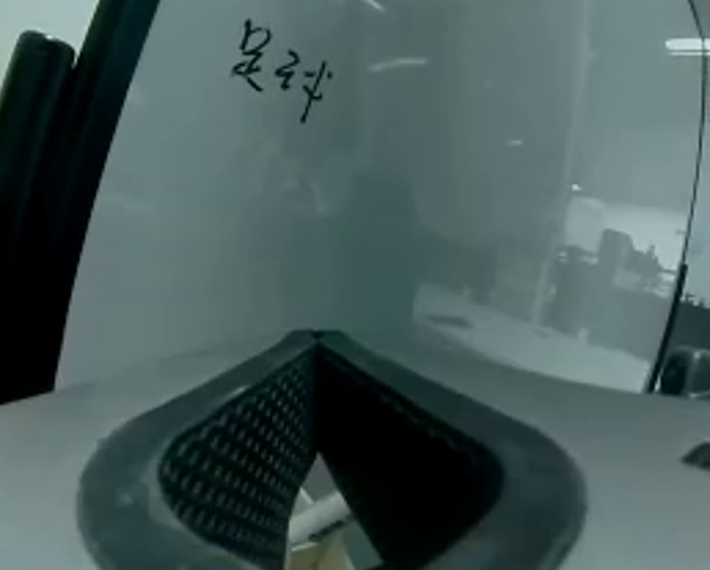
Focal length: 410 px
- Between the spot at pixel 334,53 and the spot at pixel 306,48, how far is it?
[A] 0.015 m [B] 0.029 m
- A
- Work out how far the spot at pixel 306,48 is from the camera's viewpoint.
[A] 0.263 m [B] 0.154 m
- B
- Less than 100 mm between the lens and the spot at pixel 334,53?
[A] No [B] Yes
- A
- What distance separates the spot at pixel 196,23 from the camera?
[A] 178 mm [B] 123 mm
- B
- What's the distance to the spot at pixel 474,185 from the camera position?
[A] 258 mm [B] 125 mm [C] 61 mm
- A
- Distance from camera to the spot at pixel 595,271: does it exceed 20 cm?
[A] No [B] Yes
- B
